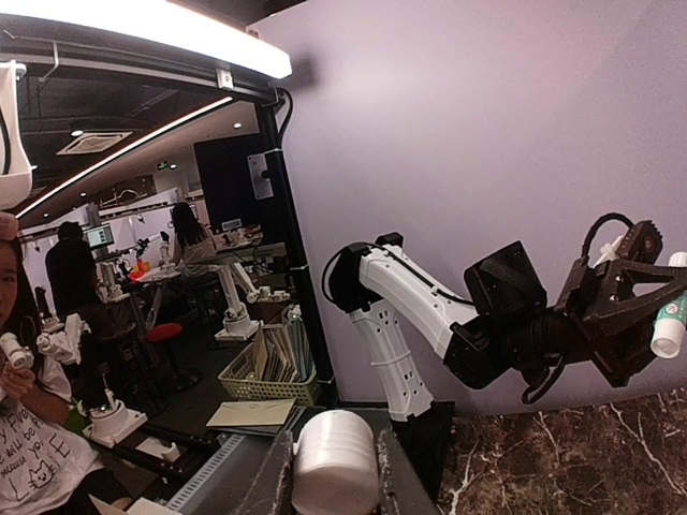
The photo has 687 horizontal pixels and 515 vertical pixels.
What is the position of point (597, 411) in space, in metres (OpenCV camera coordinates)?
(0.532, 0.309, 0.566)

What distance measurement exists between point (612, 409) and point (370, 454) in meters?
0.769

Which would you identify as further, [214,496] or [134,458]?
[134,458]

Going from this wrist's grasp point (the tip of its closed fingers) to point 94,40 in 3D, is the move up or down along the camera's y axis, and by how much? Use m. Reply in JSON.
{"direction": "up", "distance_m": 0.296}

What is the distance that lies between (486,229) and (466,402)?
38.6 centimetres

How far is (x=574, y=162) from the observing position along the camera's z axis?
557 mm

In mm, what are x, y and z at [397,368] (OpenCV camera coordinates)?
(98, 168, 539)

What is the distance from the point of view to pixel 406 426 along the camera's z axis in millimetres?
515

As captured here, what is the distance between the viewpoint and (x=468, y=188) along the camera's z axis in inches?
25.26

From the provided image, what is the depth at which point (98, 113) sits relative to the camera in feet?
11.076

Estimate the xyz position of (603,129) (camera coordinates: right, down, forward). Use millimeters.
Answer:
(494, -236, 519)

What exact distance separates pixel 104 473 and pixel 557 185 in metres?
1.175

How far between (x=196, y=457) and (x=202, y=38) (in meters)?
0.826

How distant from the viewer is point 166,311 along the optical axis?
3.503 meters

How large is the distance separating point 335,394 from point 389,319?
392 millimetres

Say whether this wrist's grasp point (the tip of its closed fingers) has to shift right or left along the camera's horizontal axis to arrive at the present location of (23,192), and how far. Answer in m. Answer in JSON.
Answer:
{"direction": "left", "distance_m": 0.244}

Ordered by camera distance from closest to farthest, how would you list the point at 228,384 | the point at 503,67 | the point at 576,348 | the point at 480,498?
the point at 576,348 → the point at 480,498 → the point at 503,67 → the point at 228,384

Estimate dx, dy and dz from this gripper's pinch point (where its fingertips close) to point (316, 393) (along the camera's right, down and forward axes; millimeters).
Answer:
(-43, 279, 770)

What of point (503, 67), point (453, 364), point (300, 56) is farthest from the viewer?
point (300, 56)

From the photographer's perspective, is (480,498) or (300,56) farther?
(300,56)

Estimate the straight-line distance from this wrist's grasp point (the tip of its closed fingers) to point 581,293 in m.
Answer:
0.235

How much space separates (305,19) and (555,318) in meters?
0.716

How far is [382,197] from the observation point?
70.4cm

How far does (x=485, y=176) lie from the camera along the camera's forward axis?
2.050ft

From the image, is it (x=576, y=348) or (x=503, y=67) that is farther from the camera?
(x=503, y=67)

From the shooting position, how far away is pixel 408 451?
0.510m

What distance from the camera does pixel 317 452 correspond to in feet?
0.265
